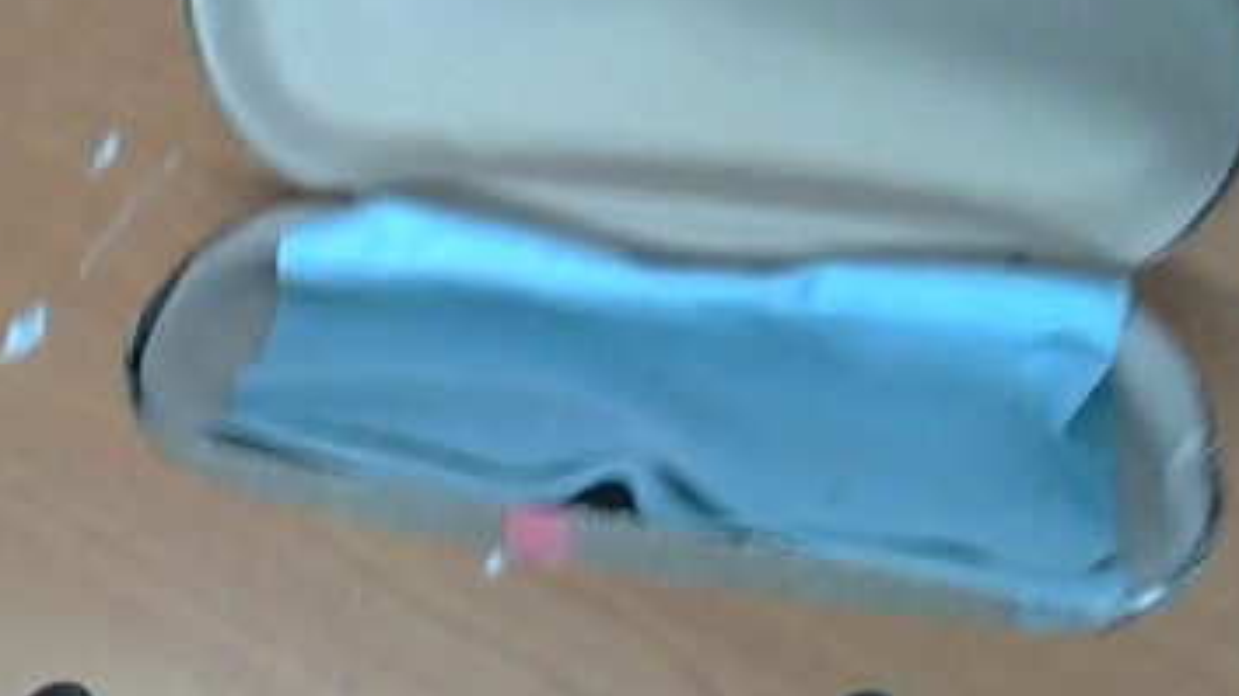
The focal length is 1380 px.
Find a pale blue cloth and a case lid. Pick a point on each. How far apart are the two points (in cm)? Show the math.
Pale blue cloth: at (691, 389), depth: about 21.9 cm
Case lid: at (726, 71), depth: about 22.1 cm
Offset across the image: about 5.2 cm
Depth offset = 22.1 - 21.9 = 0.2 cm
Distance = sqrt(offset across the image^2 + depth offset^2) = sqrt(5.2^2 + 0.2^2) = 5.2 cm
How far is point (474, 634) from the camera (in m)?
0.240
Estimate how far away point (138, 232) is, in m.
0.260
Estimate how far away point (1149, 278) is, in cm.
21.9
